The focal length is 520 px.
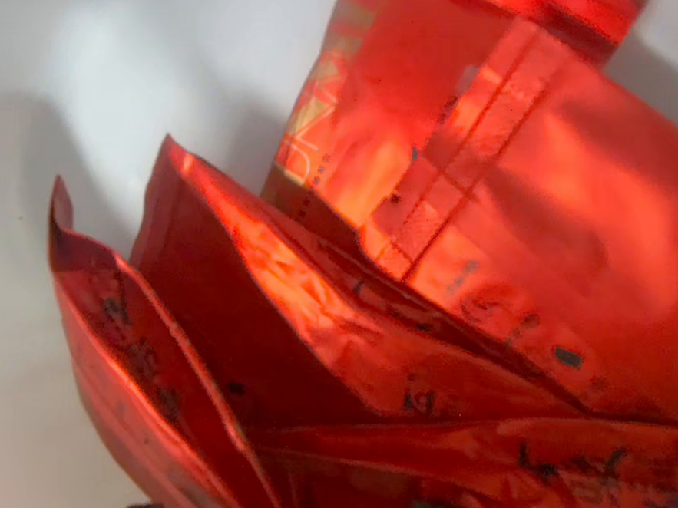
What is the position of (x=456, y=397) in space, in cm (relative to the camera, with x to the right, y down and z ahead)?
(2.1, 2.4, 9.7)

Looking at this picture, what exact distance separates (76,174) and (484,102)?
0.388ft

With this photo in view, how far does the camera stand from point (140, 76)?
14.2 centimetres

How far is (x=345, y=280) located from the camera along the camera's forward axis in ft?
0.340

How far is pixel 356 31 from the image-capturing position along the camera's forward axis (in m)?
0.112

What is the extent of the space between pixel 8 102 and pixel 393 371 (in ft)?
0.432

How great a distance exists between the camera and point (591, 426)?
9.0 centimetres

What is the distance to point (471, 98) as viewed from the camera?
0.102m

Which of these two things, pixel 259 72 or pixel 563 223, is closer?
pixel 563 223

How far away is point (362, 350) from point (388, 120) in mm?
45

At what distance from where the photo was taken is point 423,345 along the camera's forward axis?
0.098 meters

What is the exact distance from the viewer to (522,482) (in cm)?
8.7

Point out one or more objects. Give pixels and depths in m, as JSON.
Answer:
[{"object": "piled tea bags", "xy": [592, 272], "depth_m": 0.096}]

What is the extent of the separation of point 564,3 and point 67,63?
0.131 m

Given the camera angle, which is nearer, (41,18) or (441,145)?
(441,145)

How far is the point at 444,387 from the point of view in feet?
0.320

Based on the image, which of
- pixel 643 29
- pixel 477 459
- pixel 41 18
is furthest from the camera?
pixel 41 18

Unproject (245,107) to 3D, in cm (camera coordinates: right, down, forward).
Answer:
(-2.5, -3.6, 13.4)
